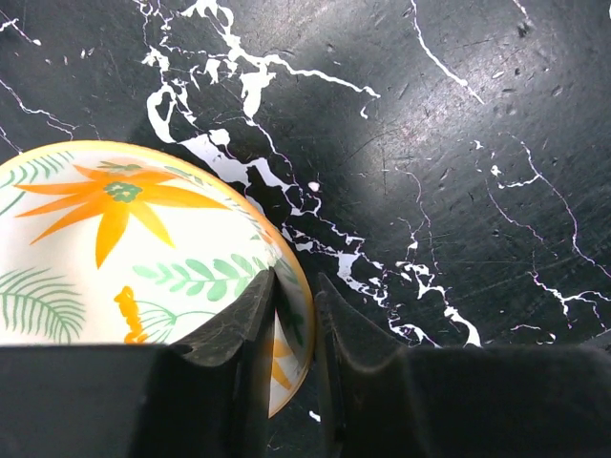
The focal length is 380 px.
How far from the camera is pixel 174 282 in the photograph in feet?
0.544

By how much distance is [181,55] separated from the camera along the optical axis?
140 mm

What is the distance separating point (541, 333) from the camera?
17.9 centimetres

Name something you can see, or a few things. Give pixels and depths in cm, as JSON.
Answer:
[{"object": "leaf design", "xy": [221, 288], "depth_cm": 16.7}]

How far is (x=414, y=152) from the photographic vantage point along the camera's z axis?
0.148m

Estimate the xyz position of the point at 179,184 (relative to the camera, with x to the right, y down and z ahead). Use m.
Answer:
(-0.044, -0.017, 0.138)

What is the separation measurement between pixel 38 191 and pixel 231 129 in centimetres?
7.1

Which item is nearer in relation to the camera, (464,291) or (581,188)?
(581,188)

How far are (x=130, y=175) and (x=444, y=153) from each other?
0.390 ft

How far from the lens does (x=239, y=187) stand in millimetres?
159

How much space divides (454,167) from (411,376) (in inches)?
5.28

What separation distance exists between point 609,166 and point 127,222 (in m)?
0.192

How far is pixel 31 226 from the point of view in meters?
0.132

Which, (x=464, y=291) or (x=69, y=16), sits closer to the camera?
(x=69, y=16)

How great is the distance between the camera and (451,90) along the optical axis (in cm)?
13.8

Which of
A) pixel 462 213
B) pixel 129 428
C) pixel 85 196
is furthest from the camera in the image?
pixel 462 213

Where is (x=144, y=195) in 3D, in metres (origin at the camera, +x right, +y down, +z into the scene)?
(-0.059, -0.014, 0.142)

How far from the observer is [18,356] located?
3.4cm
